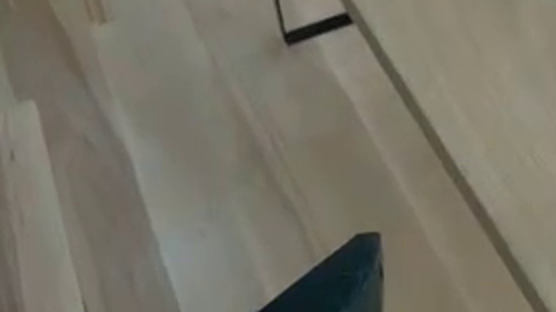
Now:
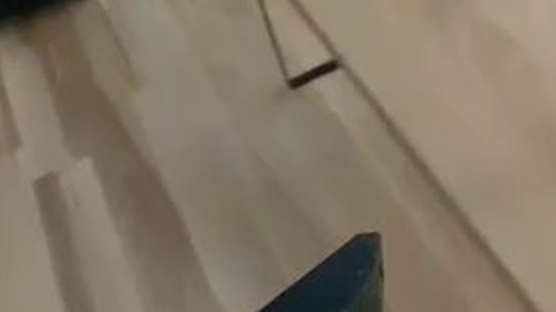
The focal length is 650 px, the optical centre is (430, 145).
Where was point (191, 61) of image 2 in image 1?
out of view
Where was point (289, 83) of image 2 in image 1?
[285, 36]
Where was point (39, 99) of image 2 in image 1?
out of view
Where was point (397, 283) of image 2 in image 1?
[395, 299]
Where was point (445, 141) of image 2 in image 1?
[501, 158]
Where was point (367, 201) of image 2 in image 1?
[366, 192]
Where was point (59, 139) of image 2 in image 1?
out of view
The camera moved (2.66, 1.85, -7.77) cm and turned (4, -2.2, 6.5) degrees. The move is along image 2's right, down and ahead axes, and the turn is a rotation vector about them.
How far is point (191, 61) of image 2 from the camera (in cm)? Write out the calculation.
Match in image 1: out of view, so can't triangulate
Estimated depth ~ 55.4 cm
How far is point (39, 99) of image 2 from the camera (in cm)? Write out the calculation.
Match in image 1: out of view, so can't triangulate
Estimated depth ~ 53.7 cm
